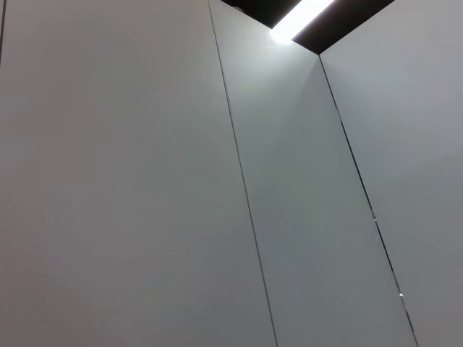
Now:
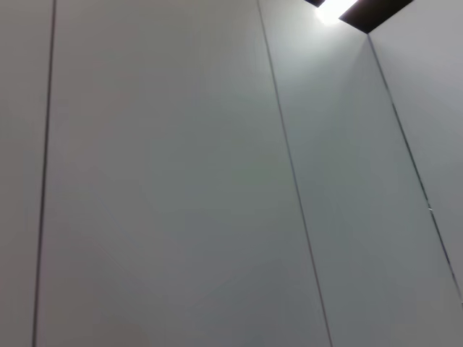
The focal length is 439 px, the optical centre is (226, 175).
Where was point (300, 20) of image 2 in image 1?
[254, 40]
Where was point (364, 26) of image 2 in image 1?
[315, 47]
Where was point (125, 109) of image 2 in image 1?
[73, 126]
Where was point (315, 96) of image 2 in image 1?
[267, 114]
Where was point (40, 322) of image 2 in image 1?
out of view
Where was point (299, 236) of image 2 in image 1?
[249, 253]
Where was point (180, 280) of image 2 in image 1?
[127, 300]
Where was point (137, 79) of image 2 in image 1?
[87, 96]
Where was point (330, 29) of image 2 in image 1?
[282, 50]
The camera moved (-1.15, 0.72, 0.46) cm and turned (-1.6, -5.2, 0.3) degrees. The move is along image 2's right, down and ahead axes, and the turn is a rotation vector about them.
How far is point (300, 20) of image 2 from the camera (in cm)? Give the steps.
Same point in image 1: (254, 40)
Lens distortion: small
Without the rotation = (254, 40) rotated by (1.6, 5.2, -0.3) degrees = (294, 25)
Shift in x = 294 - 300 = -6 px, too small to triangulate
Depth by eye ~ 94.7 cm
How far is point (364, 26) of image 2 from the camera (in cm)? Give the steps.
Same point in image 1: (315, 47)
Lens distortion: small
Without the rotation = (315, 47) rotated by (1.6, 5.2, -0.3) degrees = (358, 30)
Shift in x = 358 - 364 = -6 px, too small to triangulate
Depth by eye ~ 279.5 cm
